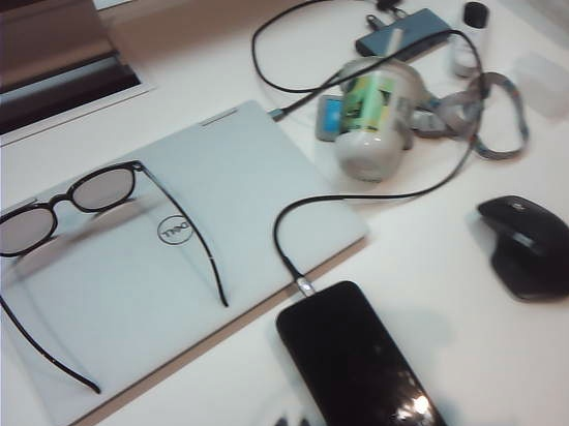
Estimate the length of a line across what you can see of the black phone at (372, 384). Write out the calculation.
Actual span ≈ 8.0 cm
Opposite edges: (323, 413), (407, 365)
Apparent span = √((407 − 323)² + (413 − 365)²) = 97 px
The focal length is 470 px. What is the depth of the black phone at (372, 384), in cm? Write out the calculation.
Depth = focal length × actual span / apparent span = 470 × 8.0 / 97 = 38.8 cm
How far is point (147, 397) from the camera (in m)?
0.368
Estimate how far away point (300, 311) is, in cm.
39.7
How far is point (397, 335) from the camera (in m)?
0.415
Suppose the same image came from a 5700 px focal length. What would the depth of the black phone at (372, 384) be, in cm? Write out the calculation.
Depth = focal length × actual span / apparent span = 5700 × 8.0 / 97 = 470.1 cm
